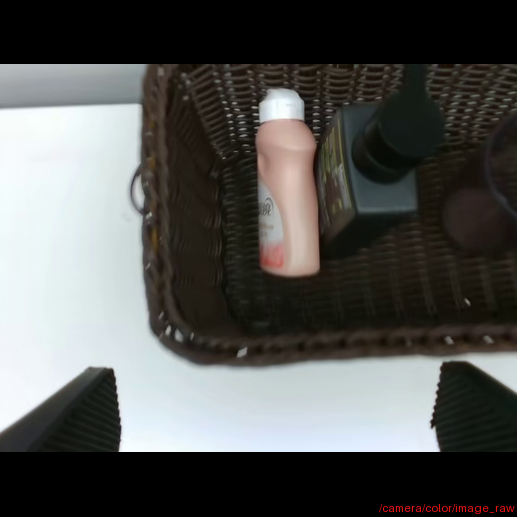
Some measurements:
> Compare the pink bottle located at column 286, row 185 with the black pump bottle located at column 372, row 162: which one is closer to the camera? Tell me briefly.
That would be the black pump bottle.
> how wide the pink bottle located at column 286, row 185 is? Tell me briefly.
Best guess: 0.033 m.
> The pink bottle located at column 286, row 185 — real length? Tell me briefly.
I make the pink bottle located at column 286, row 185 about 0.110 m.
